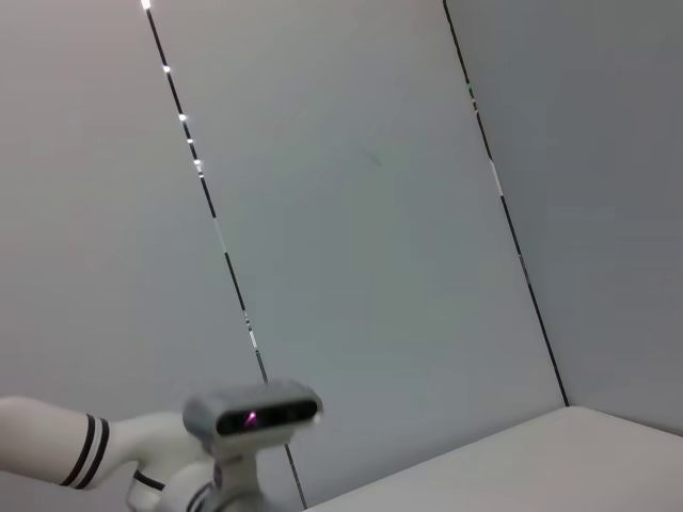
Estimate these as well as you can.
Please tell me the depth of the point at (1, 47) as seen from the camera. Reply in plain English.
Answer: Maybe 82 centimeters.
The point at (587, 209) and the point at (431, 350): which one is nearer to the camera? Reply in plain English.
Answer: The point at (587, 209) is nearer.
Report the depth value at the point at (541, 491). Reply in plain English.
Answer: Close to 70 centimeters.
